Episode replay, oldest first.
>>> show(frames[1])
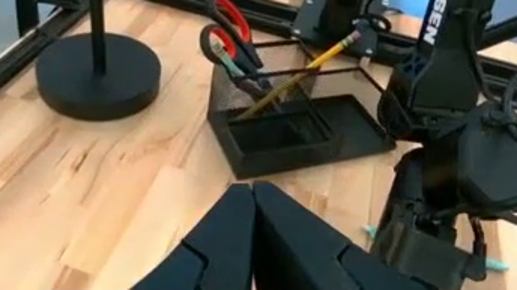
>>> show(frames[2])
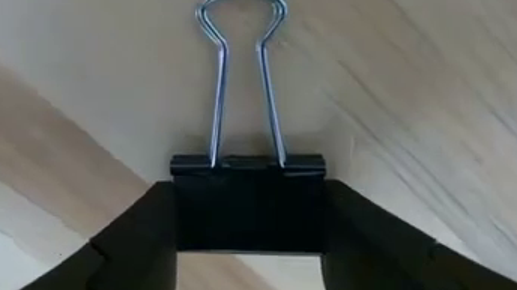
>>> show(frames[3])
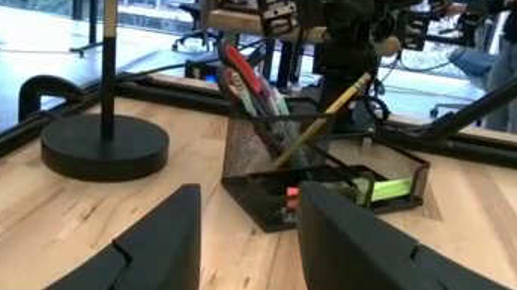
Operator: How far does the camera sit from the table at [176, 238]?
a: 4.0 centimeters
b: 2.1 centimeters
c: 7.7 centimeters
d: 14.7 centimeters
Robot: c
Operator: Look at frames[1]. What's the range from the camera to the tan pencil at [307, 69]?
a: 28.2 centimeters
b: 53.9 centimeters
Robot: b
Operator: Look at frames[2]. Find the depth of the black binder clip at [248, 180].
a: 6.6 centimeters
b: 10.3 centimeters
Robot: b
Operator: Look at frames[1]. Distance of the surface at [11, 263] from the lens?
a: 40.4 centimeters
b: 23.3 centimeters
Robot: a
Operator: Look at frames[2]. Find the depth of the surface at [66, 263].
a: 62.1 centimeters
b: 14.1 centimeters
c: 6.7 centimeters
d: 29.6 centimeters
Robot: c
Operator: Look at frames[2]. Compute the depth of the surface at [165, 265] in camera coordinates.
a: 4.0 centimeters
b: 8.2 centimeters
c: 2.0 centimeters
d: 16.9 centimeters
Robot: b
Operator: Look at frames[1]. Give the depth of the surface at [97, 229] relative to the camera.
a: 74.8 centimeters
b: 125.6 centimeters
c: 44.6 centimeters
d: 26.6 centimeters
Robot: c
